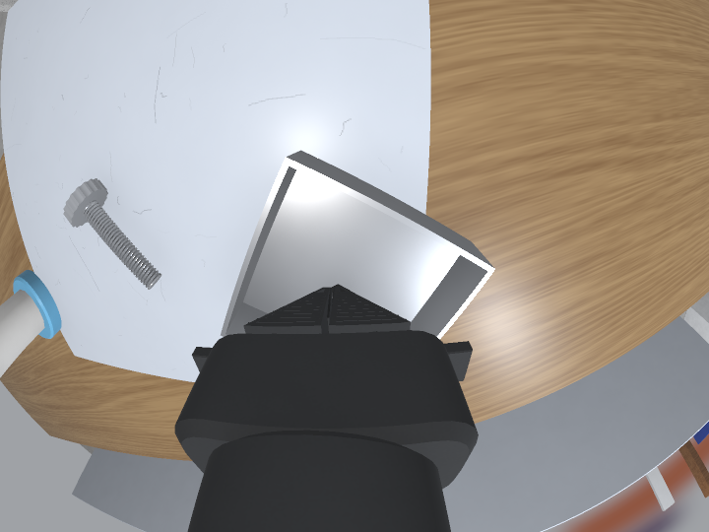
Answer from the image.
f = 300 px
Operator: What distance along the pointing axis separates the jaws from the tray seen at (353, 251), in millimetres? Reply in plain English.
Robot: Roughly 42 millimeters ahead of the tips.
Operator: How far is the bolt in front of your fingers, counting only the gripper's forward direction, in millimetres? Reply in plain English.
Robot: Roughly 26 millimeters.
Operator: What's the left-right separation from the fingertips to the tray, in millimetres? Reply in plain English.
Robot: Roughly 11 millimeters to the right.
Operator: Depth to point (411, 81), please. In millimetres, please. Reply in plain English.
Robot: I'd say 141 millimeters.
